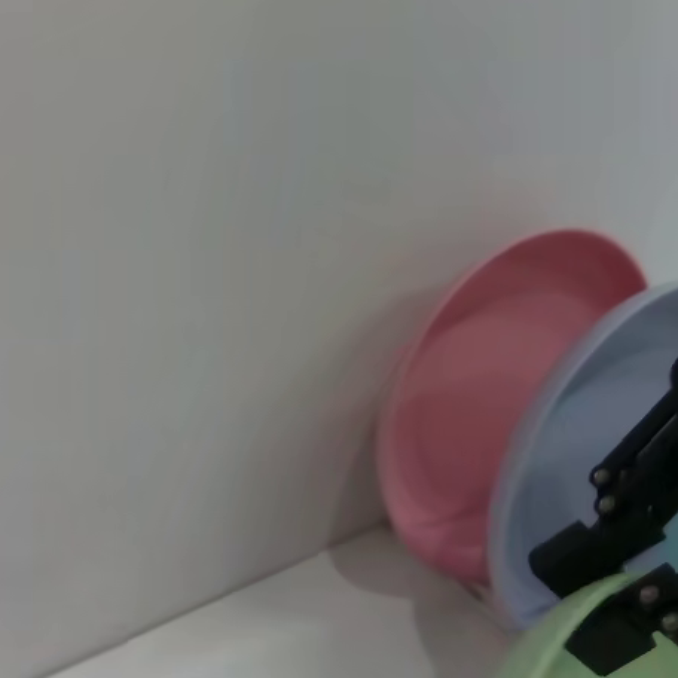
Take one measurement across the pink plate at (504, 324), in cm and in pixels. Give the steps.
Real size ~ 18.2 cm
Opposite edges: (407, 543), (574, 231)
Size in pixels = sqrt((574 - 407)**2 + (543 - 231)**2) = 354 px
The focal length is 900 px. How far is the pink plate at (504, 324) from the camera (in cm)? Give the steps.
Depth = focal length * real size / size in pixels = 900 * 18.2 / 354 = 46.3 cm
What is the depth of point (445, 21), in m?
0.416
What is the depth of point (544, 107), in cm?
48.1
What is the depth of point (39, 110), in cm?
33.3
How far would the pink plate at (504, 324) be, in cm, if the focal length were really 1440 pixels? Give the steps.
Depth = focal length * real size / size in pixels = 1440 * 18.2 / 354 = 74.0 cm
